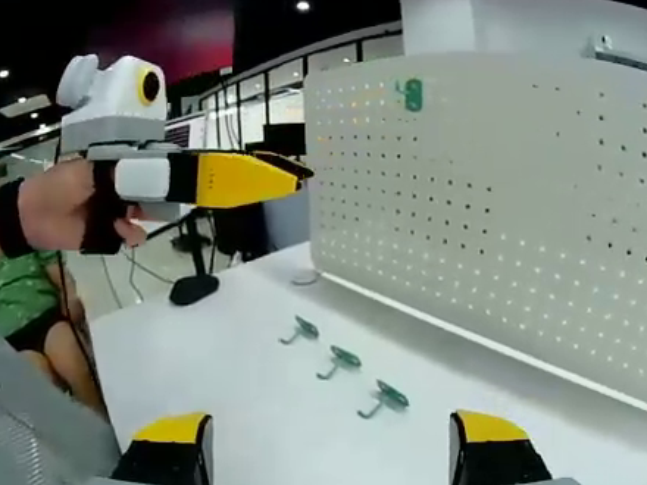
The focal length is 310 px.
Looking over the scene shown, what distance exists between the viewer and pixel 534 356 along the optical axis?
0.309 meters

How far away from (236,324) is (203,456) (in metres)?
0.383

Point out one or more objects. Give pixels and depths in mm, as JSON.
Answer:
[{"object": "plate", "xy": [549, 203], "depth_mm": 268}]

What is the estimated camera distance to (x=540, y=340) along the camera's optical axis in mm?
301

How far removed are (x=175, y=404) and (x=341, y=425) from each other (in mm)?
186

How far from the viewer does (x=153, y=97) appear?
0.183m

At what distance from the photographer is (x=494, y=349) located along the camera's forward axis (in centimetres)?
35.1

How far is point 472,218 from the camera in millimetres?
344

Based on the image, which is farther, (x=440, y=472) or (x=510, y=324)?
(x=510, y=324)

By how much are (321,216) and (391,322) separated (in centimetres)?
22.5

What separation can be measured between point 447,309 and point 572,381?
0.208m

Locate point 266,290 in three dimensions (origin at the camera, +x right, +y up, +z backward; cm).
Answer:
(-10.1, -8.5, -54.5)

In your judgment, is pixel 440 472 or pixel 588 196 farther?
pixel 588 196

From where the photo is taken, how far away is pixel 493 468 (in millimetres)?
56

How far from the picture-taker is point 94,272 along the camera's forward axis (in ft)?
8.584

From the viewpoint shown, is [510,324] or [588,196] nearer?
[588,196]

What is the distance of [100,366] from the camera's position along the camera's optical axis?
1.098ft

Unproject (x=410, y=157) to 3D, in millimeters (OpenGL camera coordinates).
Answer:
(114, 113, -388)
